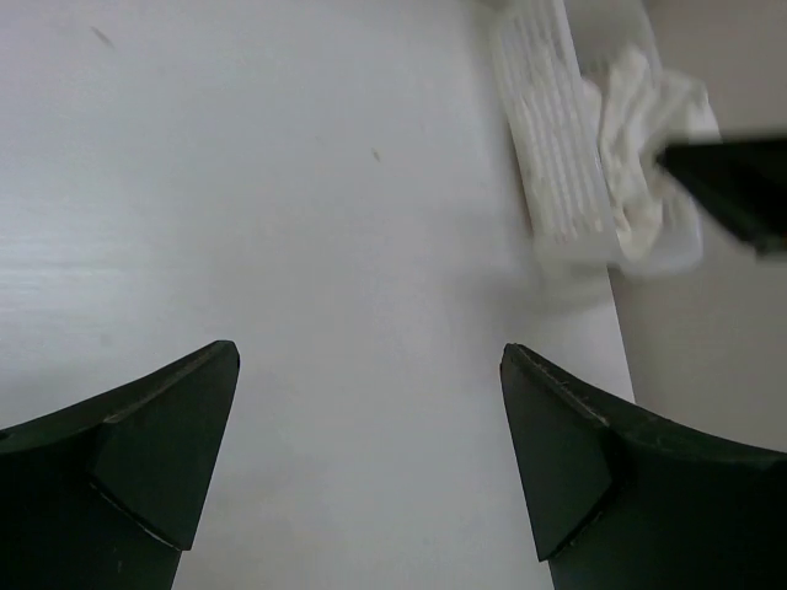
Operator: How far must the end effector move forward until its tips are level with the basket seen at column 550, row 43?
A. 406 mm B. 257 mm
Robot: A.
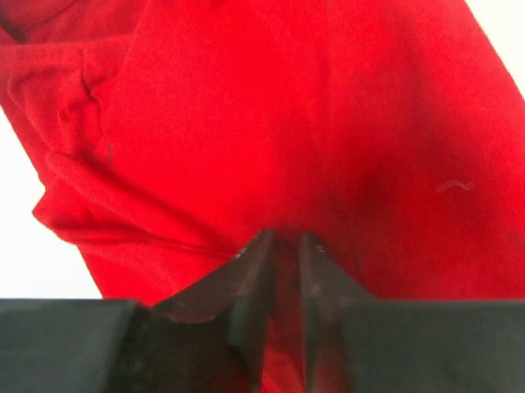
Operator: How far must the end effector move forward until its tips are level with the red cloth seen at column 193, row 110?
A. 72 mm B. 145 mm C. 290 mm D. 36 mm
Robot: D.
